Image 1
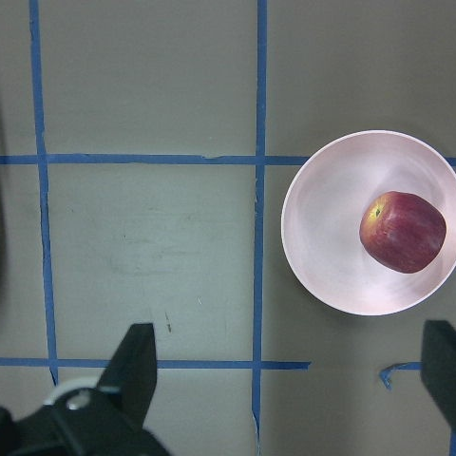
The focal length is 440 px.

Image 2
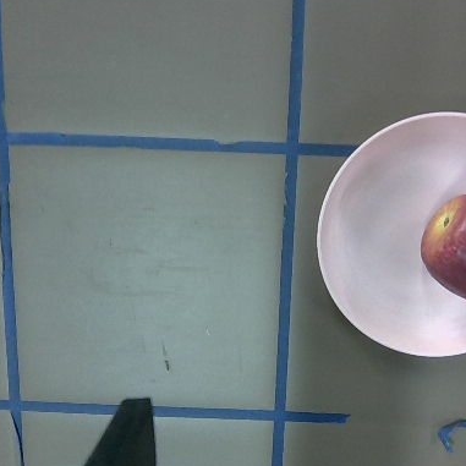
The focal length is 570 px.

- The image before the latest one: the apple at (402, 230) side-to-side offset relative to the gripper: Right: 12 cm.
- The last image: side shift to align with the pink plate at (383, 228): Right: 6 cm.
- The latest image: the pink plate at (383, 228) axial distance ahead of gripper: 33 cm.
